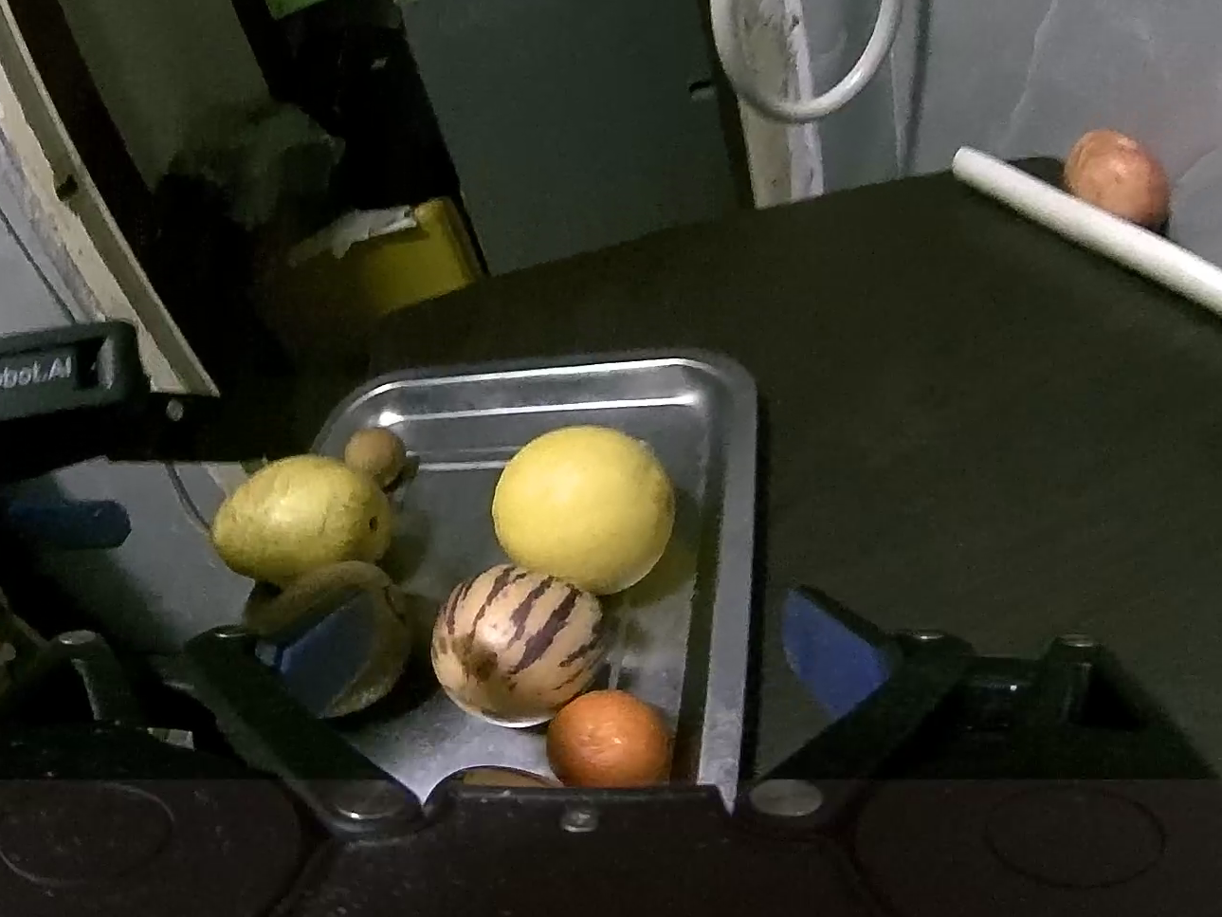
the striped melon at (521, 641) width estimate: 49 mm.
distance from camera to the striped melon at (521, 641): 189 mm.
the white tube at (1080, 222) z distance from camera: 308 mm.
